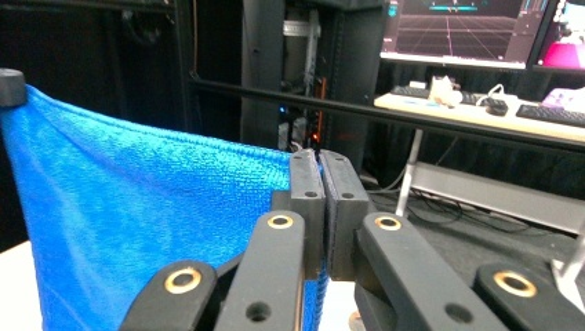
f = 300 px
distance from camera to pixel (37, 171):
22.1 centimeters
distance from camera to pixel (68, 21):
106.9 centimeters
viewer distance to pixel (304, 80):
200.0 centimeters
sensor-to-pixel (173, 50) distance:
139.5 centimeters
pixel (218, 18) depth (from camera):
134.2 centimeters
pixel (93, 39) distance from viewpoint:
114.8 centimeters
lens-to-pixel (402, 106) distance:
107.0 centimeters
